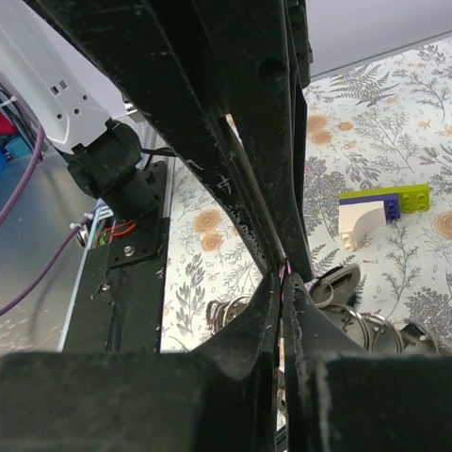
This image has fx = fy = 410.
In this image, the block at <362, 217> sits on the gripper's right.
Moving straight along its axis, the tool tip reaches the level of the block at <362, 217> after 207 mm.
